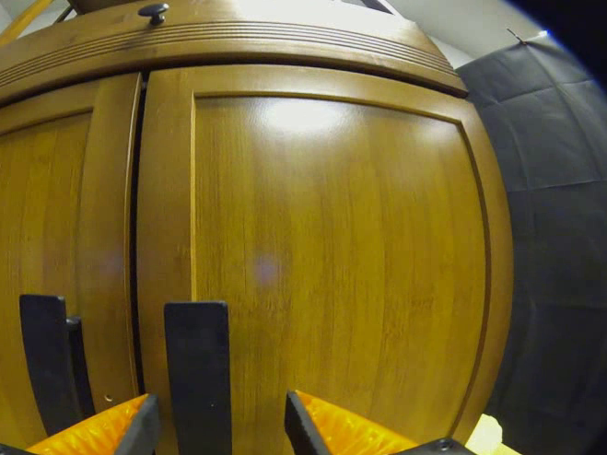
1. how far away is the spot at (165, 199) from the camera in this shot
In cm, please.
15.6 centimeters.
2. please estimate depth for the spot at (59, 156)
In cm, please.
14.6 centimeters.
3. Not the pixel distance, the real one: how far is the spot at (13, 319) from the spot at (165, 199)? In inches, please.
5.8 inches.
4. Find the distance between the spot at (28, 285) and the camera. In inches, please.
4.9 inches.
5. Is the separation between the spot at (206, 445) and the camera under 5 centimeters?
No.
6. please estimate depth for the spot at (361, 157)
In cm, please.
19.2 centimeters.
